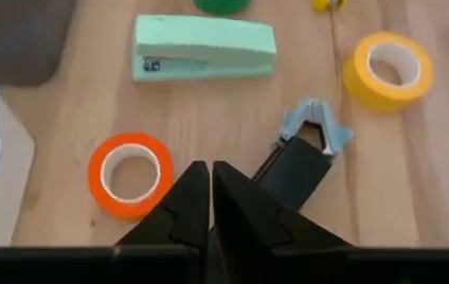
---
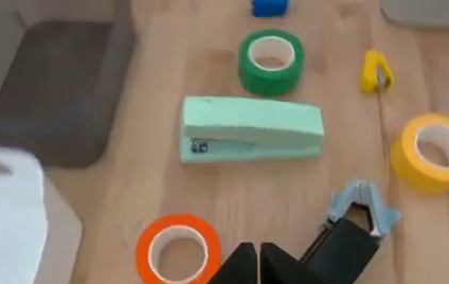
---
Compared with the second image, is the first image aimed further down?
yes
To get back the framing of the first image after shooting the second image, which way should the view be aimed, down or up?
down
